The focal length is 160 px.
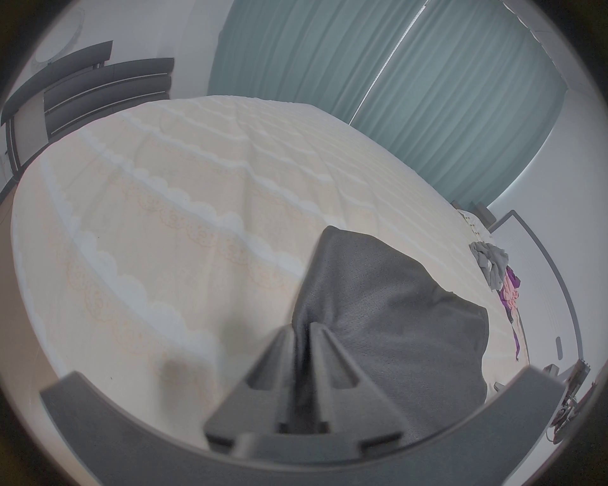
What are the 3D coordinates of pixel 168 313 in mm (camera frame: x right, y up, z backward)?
(-72, -37, -68)

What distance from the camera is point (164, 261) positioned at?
82 millimetres

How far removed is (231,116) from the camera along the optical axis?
0.256 meters

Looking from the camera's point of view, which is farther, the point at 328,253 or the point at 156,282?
the point at 328,253

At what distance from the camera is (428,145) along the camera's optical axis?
1.090 metres

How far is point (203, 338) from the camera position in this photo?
0.070m

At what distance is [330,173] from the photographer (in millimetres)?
252

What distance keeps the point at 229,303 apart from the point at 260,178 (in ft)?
0.434

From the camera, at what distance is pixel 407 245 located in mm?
226

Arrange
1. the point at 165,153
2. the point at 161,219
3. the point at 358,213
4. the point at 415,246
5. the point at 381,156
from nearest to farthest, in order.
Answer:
the point at 161,219 → the point at 165,153 → the point at 358,213 → the point at 415,246 → the point at 381,156

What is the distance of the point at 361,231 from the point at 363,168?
0.815 feet

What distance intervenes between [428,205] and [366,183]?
374 millimetres

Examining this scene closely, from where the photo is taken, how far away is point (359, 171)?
13.15 inches

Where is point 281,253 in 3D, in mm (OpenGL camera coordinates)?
(-17, -8, -122)

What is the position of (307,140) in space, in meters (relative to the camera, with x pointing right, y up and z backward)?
(0.009, 0.222, -0.321)

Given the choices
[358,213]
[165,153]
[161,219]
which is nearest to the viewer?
[161,219]

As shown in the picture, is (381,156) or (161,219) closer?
(161,219)

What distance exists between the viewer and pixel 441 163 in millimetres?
1131

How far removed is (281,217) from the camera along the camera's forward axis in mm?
145

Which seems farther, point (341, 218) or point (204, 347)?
point (341, 218)

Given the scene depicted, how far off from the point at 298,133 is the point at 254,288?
1.191 ft

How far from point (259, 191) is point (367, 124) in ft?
5.010

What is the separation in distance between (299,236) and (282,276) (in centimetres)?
4.2
